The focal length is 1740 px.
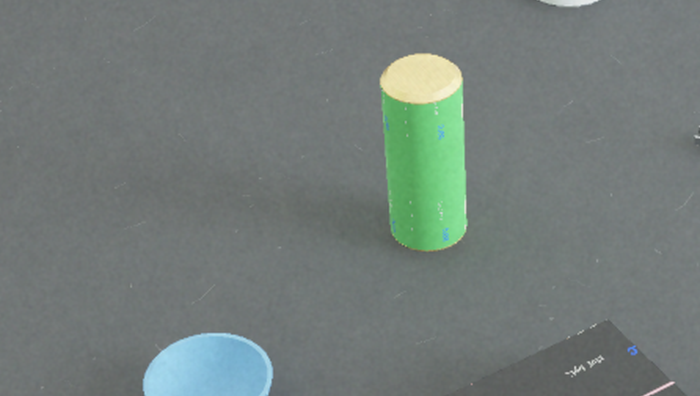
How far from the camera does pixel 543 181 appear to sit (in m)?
1.247

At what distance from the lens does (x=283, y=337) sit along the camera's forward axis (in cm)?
114.1

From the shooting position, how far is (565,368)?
3.402ft

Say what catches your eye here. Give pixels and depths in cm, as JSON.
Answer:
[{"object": "can", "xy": [424, 151], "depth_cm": 113.6}, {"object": "bowl", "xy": [207, 384], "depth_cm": 110.6}]

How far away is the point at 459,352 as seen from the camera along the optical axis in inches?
44.03

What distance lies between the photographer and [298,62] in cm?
138.4

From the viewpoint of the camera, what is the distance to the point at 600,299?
114.8 cm
